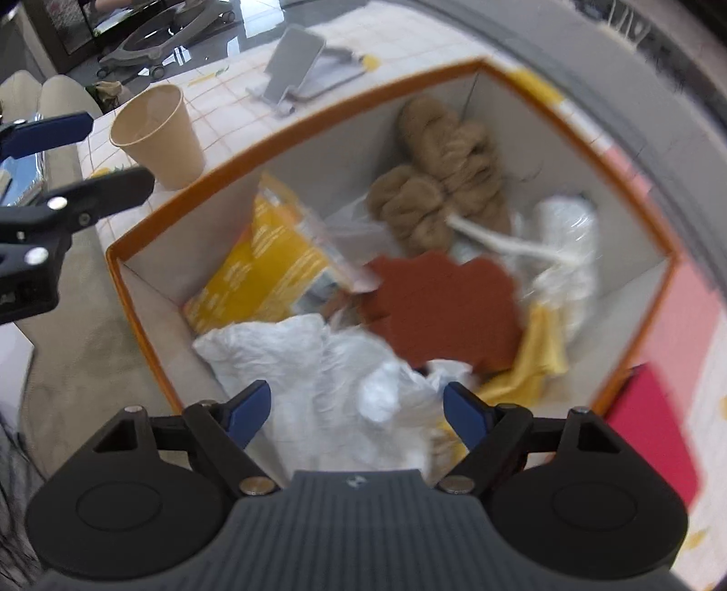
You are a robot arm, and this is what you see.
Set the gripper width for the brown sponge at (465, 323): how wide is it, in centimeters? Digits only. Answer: 6.1
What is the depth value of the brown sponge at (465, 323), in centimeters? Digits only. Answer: 19.9
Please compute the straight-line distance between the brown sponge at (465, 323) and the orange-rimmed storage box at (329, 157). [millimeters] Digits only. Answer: 131
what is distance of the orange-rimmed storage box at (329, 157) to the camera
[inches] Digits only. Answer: 7.7
